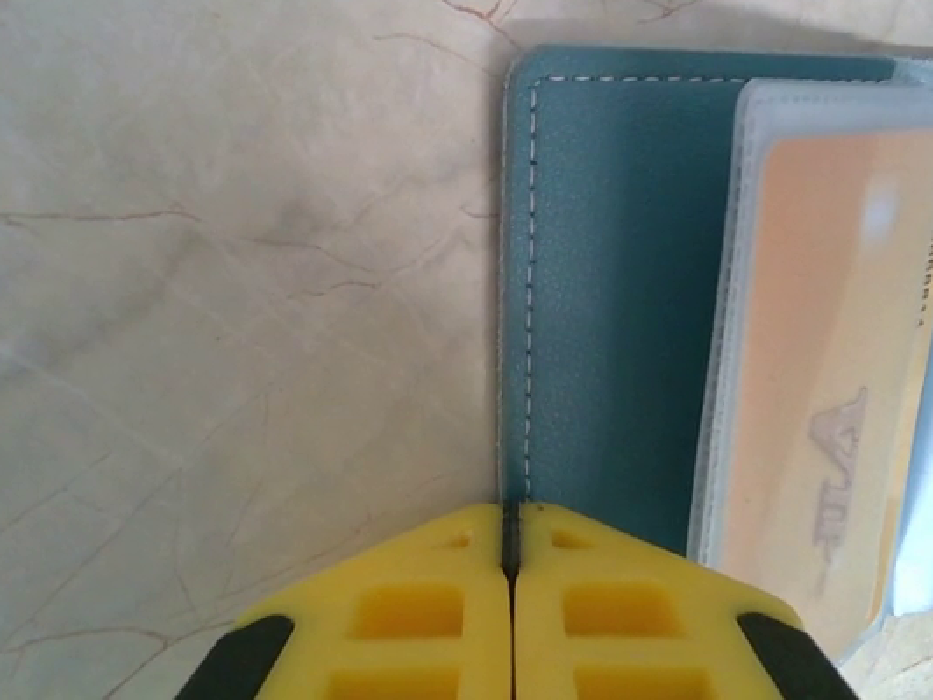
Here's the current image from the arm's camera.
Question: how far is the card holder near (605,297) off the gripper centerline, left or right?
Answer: 1.2 centimeters right

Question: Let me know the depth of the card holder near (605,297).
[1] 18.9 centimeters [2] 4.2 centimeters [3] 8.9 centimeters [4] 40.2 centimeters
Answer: [3]

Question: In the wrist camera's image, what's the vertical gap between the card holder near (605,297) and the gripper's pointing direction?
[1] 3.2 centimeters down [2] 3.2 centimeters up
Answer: [2]

